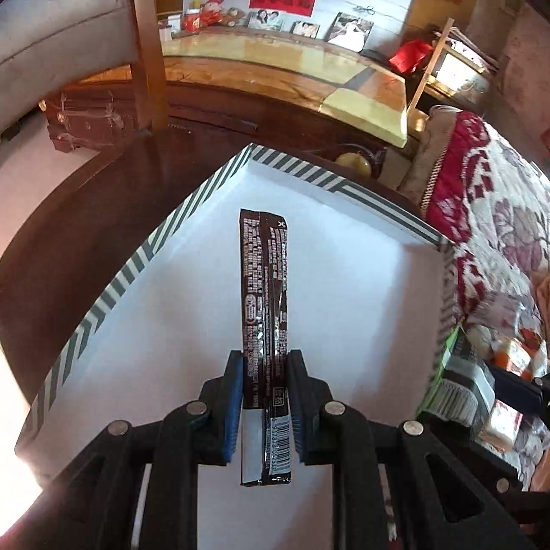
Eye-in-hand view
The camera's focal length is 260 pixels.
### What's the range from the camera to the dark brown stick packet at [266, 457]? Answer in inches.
4.1

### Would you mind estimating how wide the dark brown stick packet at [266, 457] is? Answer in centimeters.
2.0

